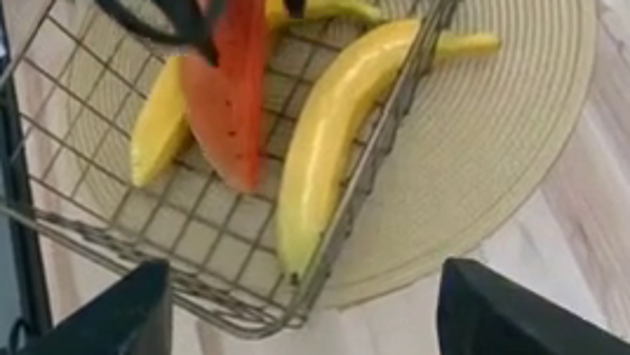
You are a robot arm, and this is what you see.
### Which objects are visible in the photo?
The photo shows a wire basket holding yellow banana-shaped items and a red wedge with dark specks, a round woven mat, a pale wood-look surface and dark gripper parts.

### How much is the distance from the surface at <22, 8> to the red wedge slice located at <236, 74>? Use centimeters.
26.7 centimetres

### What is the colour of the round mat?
The round mat is beige.

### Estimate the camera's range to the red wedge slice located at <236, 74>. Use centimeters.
45.0 centimetres

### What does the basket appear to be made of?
The basket appears to be made of metal wire.

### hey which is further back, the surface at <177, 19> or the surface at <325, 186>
the surface at <325, 186>

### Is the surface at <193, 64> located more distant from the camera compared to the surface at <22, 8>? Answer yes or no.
no

